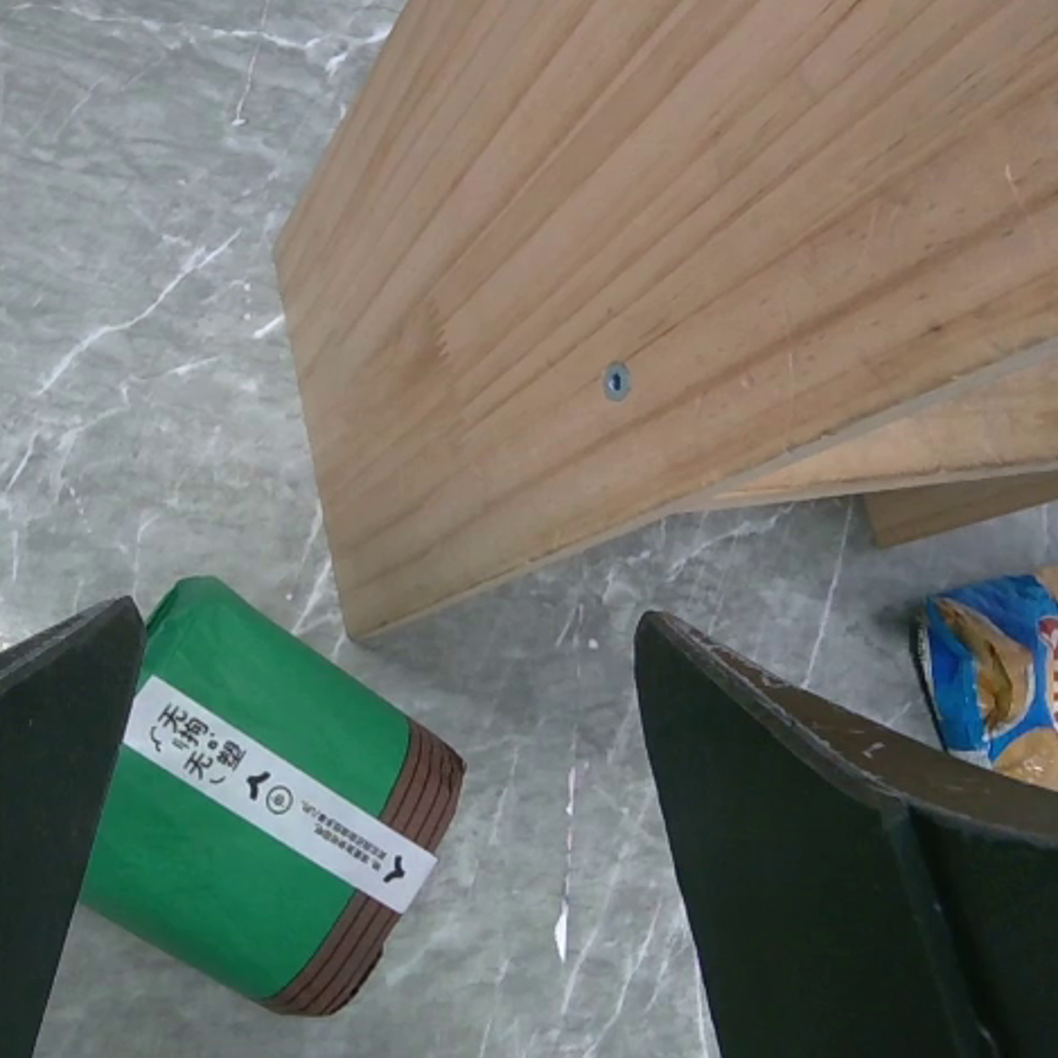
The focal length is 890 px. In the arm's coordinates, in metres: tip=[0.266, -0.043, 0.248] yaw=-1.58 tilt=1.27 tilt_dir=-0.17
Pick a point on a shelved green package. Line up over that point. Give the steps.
Shelved green package: at (249, 736)
Spot straight below the gripper: (204, 716)
Error right in the image ~ 0.014 m
Error up in the image ~ -0.005 m
Image right, in the arm's axes = (cos(yaw), sin(yaw)) = (cos(-1.58), sin(-1.58)) = (-0.009, -1.000)
Image up, in the arm's axes = (-sin(yaw), cos(yaw)) = (1.000, -0.009)
Move = error right * image right + error up * image up = 0.014 * (-0.009, -1.000) + (-0.005) * (1.000, -0.009) = (-0.005, -0.014) m
New position = tip + move = (0.266, -0.043) + (-0.005, -0.014) = (0.261, -0.057) m
Length of the move = sqrt((-0.005)**2 + (-0.014)**2) = 0.015 m
Lined up to begin with (within 0.02 m)? 0.015 < 0.02, so yes
